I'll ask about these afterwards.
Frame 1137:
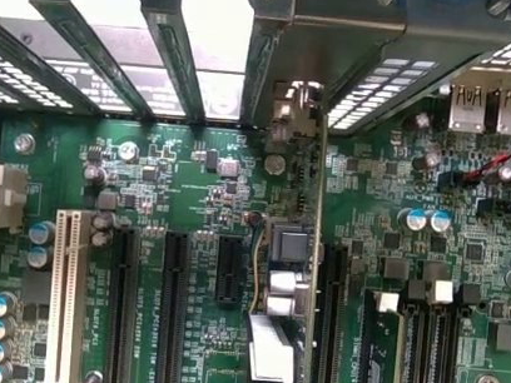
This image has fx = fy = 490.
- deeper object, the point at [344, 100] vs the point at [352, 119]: the point at [352, 119]
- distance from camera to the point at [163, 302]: 0.19 m
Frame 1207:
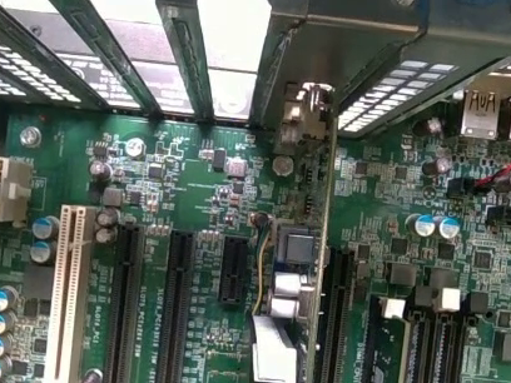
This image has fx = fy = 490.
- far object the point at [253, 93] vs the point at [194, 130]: the point at [194, 130]
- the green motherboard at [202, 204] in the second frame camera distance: 0.19 m
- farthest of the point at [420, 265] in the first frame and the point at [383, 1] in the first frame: the point at [420, 265] in the first frame
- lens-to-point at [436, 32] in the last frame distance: 0.09 m
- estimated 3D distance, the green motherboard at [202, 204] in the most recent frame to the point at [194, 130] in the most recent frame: 0.03 m
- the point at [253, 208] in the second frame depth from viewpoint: 0.20 m
